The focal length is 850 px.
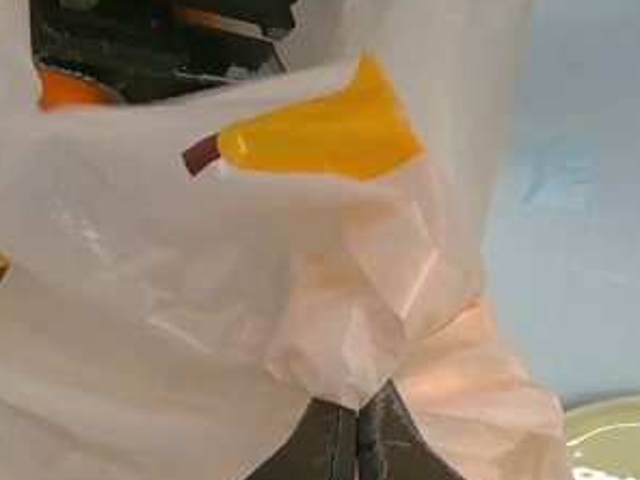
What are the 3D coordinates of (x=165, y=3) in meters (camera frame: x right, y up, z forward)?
(-0.045, 0.070, 0.253)

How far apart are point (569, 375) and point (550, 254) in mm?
54

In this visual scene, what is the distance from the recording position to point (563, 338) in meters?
0.363

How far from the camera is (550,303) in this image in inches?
14.39

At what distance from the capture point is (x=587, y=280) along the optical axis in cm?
36.6

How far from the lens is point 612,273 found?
366 mm

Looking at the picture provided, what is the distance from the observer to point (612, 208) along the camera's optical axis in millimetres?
371

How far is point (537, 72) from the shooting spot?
0.382m

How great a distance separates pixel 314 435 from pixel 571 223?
286mm

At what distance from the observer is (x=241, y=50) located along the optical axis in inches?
10.71

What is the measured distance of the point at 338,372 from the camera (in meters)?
0.131

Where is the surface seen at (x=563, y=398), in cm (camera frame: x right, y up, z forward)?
(10.6, -6.9, 35.8)

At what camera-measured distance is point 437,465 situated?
0.321 feet

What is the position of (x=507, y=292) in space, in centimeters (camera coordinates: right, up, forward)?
(8.3, -2.3, 36.7)
